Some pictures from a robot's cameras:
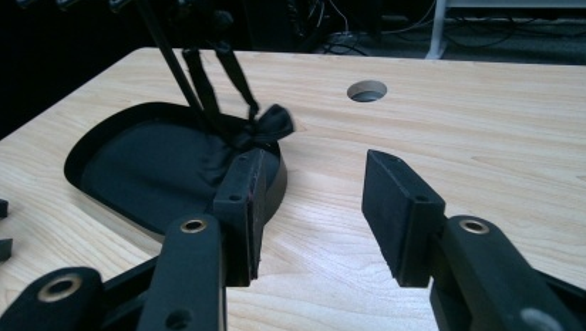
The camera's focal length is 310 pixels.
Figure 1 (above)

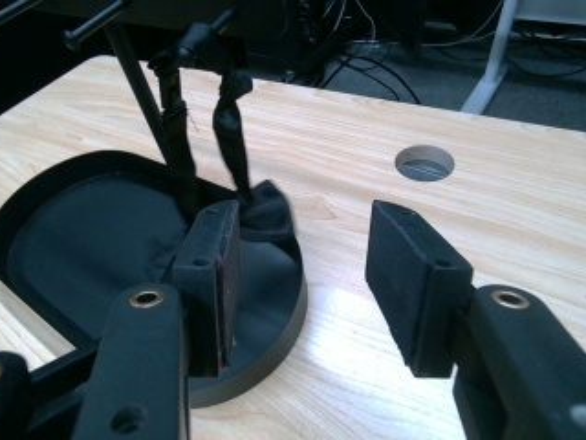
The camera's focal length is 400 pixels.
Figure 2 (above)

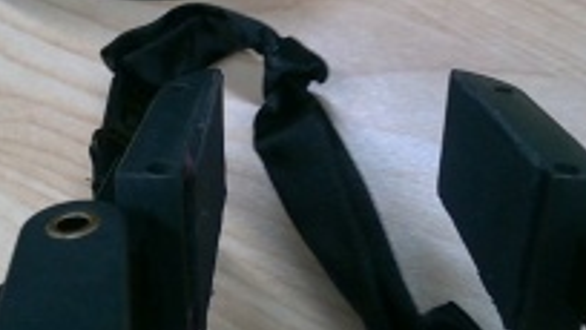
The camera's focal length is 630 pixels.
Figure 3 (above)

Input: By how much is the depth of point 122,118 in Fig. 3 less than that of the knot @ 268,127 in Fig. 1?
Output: 6 inches
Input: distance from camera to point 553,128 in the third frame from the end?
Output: Around 12 inches
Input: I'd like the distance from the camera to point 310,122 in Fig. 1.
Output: Around 15 inches
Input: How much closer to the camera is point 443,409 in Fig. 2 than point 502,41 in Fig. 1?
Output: 53 inches
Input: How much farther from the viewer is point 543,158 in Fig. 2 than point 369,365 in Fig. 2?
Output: Around 4 inches
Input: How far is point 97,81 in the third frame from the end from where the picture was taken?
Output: Around 24 inches
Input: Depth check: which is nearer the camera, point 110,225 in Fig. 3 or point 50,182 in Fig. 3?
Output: Point 110,225 in Fig. 3
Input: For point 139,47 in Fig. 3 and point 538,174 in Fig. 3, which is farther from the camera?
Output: Point 139,47 in Fig. 3
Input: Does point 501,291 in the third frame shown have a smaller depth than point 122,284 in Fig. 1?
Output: No
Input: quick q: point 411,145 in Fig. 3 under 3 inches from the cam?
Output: No
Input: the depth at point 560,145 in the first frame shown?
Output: Around 11 inches
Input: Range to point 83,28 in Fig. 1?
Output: Around 33 inches
